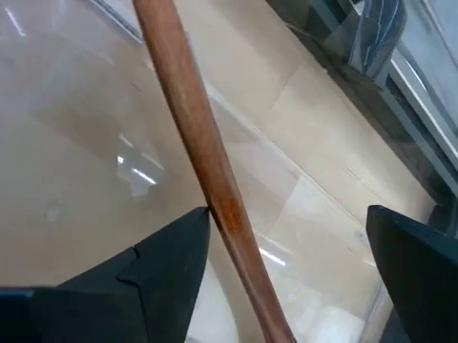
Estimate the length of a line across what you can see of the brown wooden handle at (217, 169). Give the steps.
Physical span ~ 1.2 cm
Edges: (197, 177), (229, 165)
Span in the image = sqrt((229 - 197)**2 + (177 - 165)**2) = 34 px
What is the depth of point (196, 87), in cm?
9.6
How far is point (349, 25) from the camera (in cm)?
14.2
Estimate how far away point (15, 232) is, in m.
0.094
